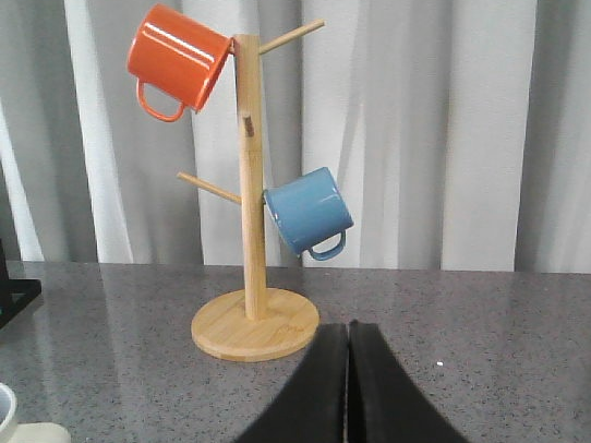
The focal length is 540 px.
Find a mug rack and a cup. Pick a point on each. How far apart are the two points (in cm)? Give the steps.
Mug rack: pixel (257, 322), depth ≈ 55.5 cm
Cup: pixel (178, 55), depth ≈ 43.4 cm
Offset in the image plane ≈ 23.9 cm
Depth offset = 55.5 - 43.4 = 12.1 cm
Distance = √(offset in the image plane² + depth offset²) = √(23.9² + 12.1²) = 26.8 cm
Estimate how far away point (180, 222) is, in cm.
72.1
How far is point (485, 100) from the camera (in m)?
0.622
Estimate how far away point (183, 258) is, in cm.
73.5
